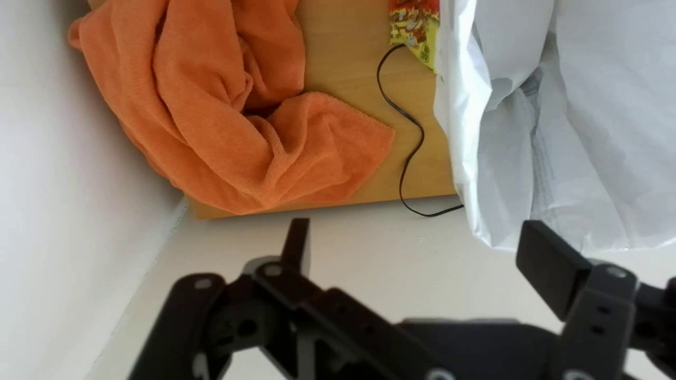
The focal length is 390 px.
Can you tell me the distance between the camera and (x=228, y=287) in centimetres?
11.2

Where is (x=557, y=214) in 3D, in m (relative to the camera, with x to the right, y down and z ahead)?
(0.169, 0.018, 0.303)

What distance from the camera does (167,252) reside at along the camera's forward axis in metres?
0.659

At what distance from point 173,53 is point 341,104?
0.713ft

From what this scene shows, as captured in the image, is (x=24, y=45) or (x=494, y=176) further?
(x=24, y=45)

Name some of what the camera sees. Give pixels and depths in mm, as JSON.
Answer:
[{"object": "table", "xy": [343, 52], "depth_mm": 495}, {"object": "bag", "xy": [575, 148], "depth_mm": 326}]

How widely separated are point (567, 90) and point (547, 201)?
0.428 feet

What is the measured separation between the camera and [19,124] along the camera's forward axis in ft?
1.408

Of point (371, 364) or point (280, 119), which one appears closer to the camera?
point (371, 364)

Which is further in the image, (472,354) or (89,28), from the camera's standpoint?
(89,28)

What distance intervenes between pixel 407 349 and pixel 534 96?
378 millimetres

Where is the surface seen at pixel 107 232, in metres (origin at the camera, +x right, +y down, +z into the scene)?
(-0.330, 0.058, 0.549)

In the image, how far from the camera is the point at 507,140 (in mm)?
359

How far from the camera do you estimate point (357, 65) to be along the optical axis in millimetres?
504

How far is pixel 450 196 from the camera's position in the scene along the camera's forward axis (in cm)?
64.3

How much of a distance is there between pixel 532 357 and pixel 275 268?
69 millimetres

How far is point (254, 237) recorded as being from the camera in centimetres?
65.6

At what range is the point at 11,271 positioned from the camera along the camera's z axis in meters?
0.411
